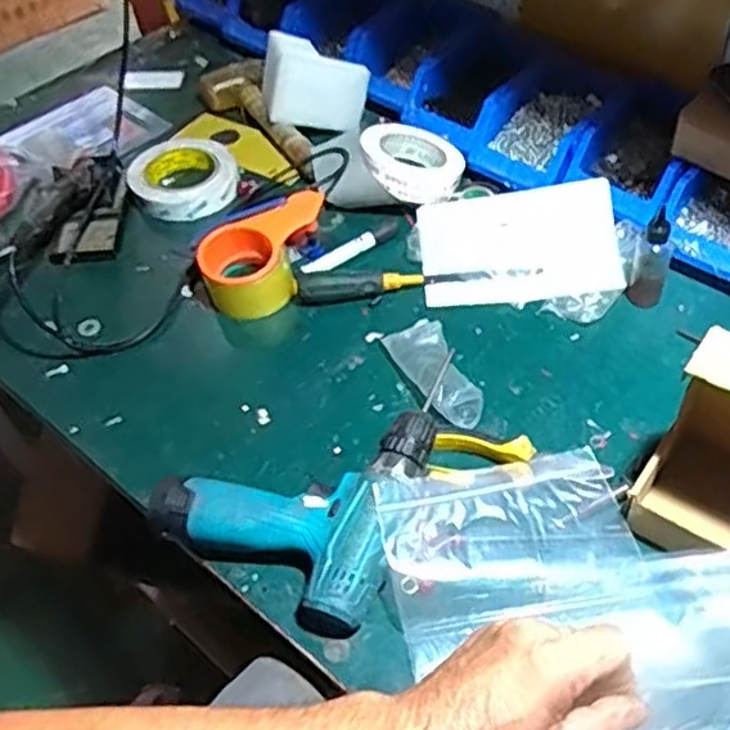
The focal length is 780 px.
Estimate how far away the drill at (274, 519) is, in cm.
65.6
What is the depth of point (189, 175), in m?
0.900
